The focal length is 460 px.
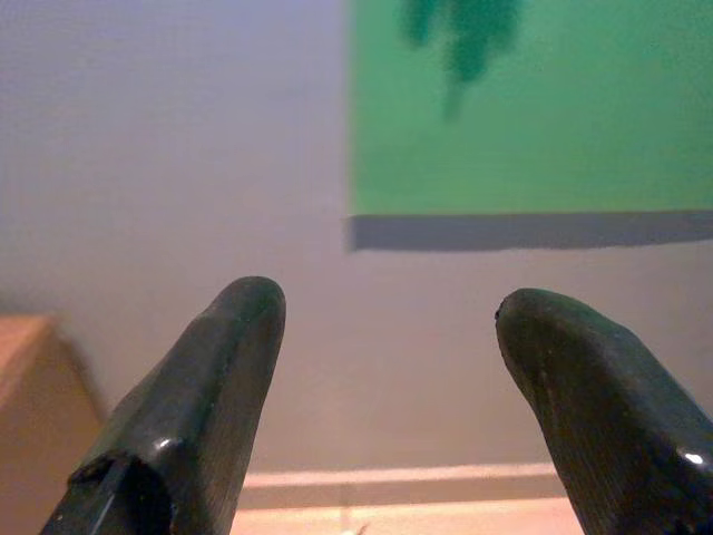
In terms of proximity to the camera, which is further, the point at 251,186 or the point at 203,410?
the point at 251,186

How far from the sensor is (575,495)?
74 mm

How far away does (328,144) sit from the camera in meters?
0.397

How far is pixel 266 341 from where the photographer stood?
0.293 feet

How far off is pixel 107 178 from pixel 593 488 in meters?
0.454

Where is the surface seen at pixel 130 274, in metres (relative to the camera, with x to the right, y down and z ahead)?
(-0.248, 0.007, 0.488)

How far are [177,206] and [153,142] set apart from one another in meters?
0.067

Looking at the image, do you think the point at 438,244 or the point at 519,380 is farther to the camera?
the point at 438,244

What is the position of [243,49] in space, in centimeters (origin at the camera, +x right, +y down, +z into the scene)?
(-9.0, -16.8, 34.7)

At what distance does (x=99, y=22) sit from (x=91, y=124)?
0.085 m

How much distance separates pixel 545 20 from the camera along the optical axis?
1.083 feet

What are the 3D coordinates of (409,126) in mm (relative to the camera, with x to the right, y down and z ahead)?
(41, -119, 380)

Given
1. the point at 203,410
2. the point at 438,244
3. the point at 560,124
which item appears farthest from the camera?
the point at 438,244

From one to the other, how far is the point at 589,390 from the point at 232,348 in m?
0.055

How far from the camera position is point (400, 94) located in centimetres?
36.3

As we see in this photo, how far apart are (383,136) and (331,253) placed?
14.3cm

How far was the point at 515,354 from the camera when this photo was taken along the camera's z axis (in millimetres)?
95

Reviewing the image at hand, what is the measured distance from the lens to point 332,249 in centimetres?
47.6

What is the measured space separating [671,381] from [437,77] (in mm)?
336

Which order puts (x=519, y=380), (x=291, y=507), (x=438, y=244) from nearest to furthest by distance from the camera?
(x=519, y=380)
(x=438, y=244)
(x=291, y=507)

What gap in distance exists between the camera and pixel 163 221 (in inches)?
17.61

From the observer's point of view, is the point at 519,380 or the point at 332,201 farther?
the point at 332,201

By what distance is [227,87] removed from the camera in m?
0.366
